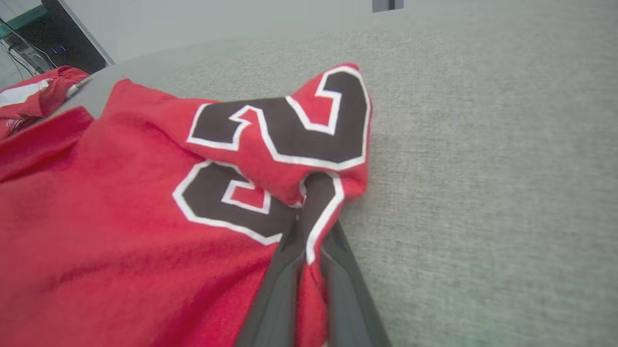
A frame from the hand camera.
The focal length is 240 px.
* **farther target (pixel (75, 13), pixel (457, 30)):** Pixel (75, 13).
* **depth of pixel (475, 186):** 94 mm.
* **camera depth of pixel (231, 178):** 110 mm.
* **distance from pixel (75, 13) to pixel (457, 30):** 1171 mm.
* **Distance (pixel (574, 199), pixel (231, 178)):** 136 mm.
